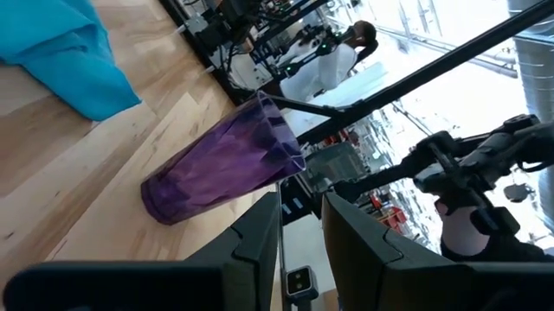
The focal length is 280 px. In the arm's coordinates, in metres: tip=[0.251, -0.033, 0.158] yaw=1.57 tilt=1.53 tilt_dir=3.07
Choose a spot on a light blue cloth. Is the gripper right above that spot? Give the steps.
Light blue cloth: at (54, 42)
Going straight down, the gripper lands: below the image
Offset right in the image ≈ -0.153 m
Offset up in the image ≈ 0.166 m
Image right, in the arm's axes = (cos(yaw), sin(yaw)) = (cos(1.57), sin(1.57)) = (0.001, 1.000)
Image up, in the arm's axes = (-sin(yaw), cos(yaw)) = (-1.000, 0.001)
Move = offset right * image right + offset up * image up = -0.153 * (0.001, 1.000) + 0.166 * (-1.000, 0.001) = (-0.166, -0.153) m
Goal = tip + move = (0.251, -0.033) + (-0.166, -0.153) = (0.085, -0.186) m
Length of the move = sqrt((-0.166)^2 + (-0.153)^2) = 0.226 m
Lined up (within 0.02 m)? 0.226 >= 0.02, so no
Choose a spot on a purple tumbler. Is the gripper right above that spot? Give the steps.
Purple tumbler: at (245, 155)
Going straight down, the gripper lands: below the image
Offset right in the image ≈ 0.013 m
Offset up in the image ≈ 0.138 m
Image right, in the arm's axes = (cos(yaw), sin(yaw)) = (cos(1.57), sin(1.57)) = (0.001, 1.000)
Image up, in the arm's axes = (-sin(yaw), cos(yaw)) = (-1.000, 0.001)
Move = offset right * image right + offset up * image up = 0.013 * (0.001, 1.000) + 0.138 * (-1.000, 0.001) = (-0.138, 0.013) m
Goal = tip + move = (0.251, -0.033) + (-0.138, 0.013) = (0.113, -0.020) m
Length of the move = sqrt((-0.138)^2 + 0.013^2) = 0.139 m
Lined up (within 0.02 m)? 0.139 >= 0.02, so no
